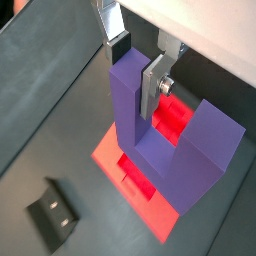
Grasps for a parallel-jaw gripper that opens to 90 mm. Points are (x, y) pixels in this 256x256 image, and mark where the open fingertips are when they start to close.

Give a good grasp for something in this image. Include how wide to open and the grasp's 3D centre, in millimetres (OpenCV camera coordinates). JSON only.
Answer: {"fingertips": [[53, 205], [70, 187]], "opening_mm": 58, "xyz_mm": [-174, 142, 427]}

